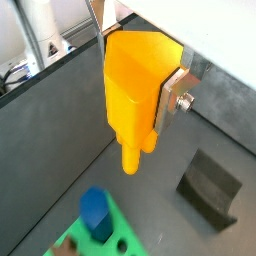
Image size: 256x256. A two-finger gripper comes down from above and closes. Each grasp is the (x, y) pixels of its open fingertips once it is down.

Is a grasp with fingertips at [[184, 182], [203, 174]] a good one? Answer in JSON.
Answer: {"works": false, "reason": "finger_hits_object"}

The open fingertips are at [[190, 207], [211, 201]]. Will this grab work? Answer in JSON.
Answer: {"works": true}

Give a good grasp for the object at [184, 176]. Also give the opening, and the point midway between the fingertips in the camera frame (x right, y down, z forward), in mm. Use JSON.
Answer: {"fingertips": [[199, 216], [205, 194]], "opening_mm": 47, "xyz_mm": [183, 136, 368]}

